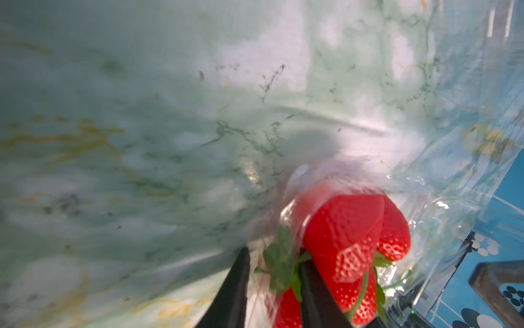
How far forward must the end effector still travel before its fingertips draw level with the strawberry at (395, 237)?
0.5 inches
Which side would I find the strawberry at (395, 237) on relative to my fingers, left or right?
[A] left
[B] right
[B]
